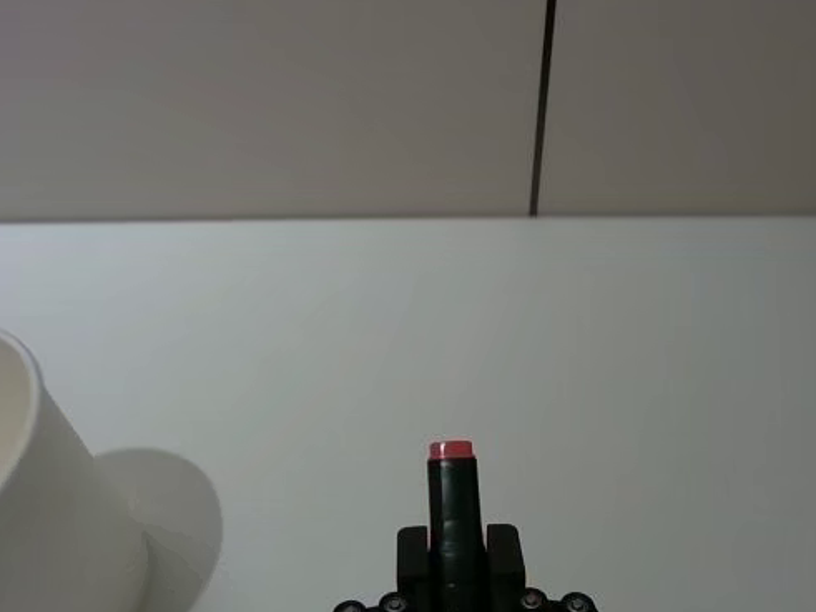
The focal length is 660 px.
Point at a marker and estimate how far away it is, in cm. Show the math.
Location: (457, 551)
Endpoints: (431, 561), (484, 558)
Apparent size = √((484 - 431)² + (561 - 558)²) = 53 px
Actual size ≈ 1.2 cm
Distance from the camera = focal length · actual size / apparent size = 660 · 1.2 / 53 = 14.9 cm
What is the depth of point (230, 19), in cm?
29.8
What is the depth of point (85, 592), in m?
0.229
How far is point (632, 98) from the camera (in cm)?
32.2
